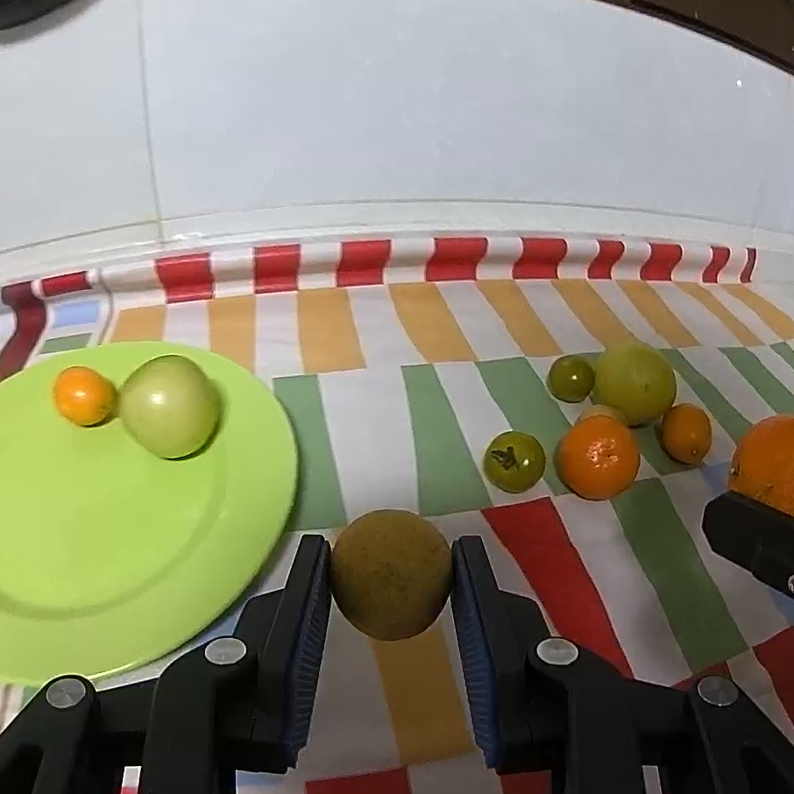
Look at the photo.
- I need the actual distance from the green plate at (x=53, y=548) to the dull yellow fruit at (x=393, y=576), not the on-screen one. I need it in m. Just the number.
= 0.189
- The green tomato at (x=515, y=461) width, in m? Just the number.
= 0.029
- Which is nearest the camera out of the dull yellow fruit at (x=393, y=576) and the small orange fruit at (x=81, y=393)?
= dull yellow fruit
